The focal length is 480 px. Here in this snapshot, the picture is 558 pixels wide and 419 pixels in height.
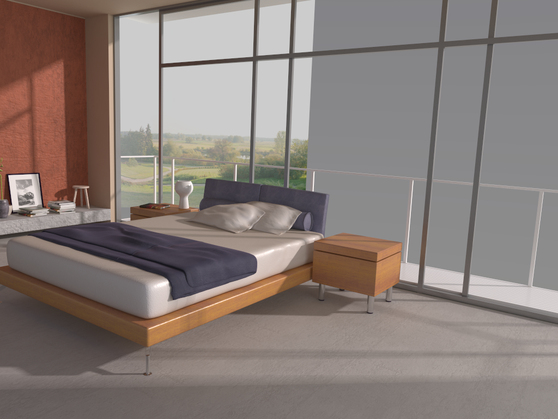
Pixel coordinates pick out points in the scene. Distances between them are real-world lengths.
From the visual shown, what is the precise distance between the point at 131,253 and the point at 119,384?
3.34 ft

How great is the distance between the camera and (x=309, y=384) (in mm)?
2975

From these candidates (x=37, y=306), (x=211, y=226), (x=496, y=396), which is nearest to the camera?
(x=496, y=396)

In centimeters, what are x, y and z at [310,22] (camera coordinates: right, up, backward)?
(164, 959, -2483)

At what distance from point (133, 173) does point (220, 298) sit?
844 inches

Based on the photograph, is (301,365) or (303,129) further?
(303,129)

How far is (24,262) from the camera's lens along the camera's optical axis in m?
3.85

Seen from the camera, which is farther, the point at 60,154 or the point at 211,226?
the point at 60,154

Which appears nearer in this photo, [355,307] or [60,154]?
[355,307]

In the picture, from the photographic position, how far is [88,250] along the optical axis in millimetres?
3674

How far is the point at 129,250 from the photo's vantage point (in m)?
3.66

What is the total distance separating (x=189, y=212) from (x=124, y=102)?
1927 cm

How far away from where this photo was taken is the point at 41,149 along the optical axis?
710 cm

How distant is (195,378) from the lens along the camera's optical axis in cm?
299

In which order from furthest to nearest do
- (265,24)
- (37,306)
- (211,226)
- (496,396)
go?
(265,24), (211,226), (37,306), (496,396)

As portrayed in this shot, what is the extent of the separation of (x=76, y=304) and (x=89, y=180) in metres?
4.79

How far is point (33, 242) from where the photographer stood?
393cm

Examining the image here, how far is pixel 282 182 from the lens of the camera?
25.8 metres

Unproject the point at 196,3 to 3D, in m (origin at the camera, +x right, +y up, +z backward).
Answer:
(-1.05, 2.63, -6.17)

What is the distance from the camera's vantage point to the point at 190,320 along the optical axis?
10.7ft

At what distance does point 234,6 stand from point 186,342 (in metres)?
4.64

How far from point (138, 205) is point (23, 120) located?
17.6 meters

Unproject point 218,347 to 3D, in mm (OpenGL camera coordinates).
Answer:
(-429, -981, -3444)
